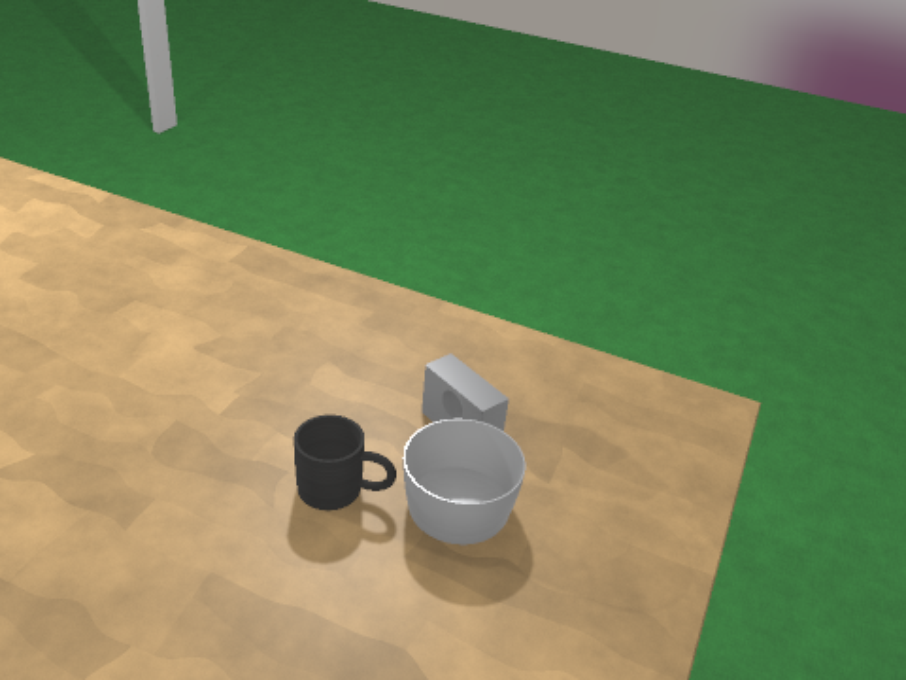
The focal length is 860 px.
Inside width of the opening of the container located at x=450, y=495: 121 mm
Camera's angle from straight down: 55°
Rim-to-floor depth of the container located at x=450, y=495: 63 mm
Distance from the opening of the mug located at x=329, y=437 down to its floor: 67 mm
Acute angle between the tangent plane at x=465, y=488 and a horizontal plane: 0°
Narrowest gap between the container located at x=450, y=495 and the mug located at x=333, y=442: 8 mm
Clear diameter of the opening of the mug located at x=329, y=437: 65 mm
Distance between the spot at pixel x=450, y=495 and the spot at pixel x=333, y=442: 138 mm
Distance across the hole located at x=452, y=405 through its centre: 36 mm
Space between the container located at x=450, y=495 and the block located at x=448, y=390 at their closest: 12 mm
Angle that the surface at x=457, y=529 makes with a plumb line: 9°
